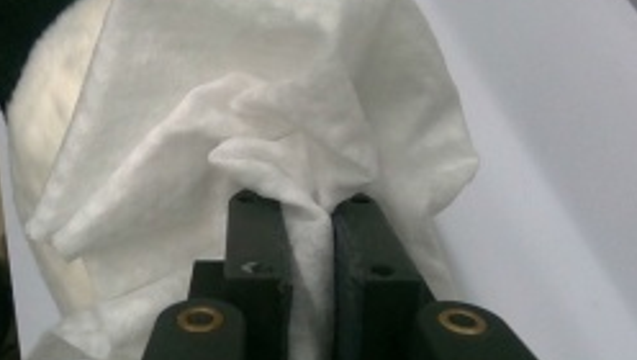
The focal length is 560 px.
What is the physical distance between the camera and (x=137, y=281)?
0.113 meters

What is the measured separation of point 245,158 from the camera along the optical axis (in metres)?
0.098

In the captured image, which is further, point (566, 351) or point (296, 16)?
point (566, 351)

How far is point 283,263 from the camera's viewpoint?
0.259 feet

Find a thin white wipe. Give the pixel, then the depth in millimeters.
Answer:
(250, 99), 95 millimeters

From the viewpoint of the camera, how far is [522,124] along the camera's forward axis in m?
0.261

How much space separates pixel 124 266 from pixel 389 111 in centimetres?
6.2

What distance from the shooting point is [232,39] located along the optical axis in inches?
3.80

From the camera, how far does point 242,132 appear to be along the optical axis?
0.100m

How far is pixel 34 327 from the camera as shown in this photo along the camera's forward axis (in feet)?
0.685

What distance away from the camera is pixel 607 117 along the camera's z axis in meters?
0.264

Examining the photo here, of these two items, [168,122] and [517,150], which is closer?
[168,122]

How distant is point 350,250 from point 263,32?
0.130 feet

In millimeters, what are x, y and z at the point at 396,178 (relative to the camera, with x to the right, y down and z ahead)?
(16, 0, 120)

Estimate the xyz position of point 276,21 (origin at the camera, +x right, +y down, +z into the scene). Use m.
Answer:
(-0.007, -0.026, 0.093)

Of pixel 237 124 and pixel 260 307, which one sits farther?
pixel 237 124

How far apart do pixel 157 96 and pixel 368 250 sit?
50 mm

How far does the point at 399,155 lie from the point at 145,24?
0.058m
